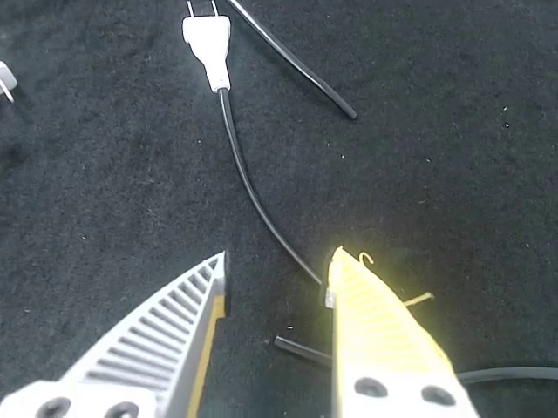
[request] is pixel 553,255 behind pixel 96,379 depth-wise
Reply YES or NO.
[reply] YES
[request] Is pixel 447,386 further away from the camera than pixel 93,340? Reply YES or NO.
[reply] NO
[request] Compute the depth difference, pixel 501,254 minus pixel 15,387.
[reply] About 4.1 cm
[request] depth from camera for pixel 498,362
[reply] About 17.0 cm
[request] In three-dimensional space, how far apart are pixel 15,387 and pixel 96,379?
[reply] About 9.7 cm
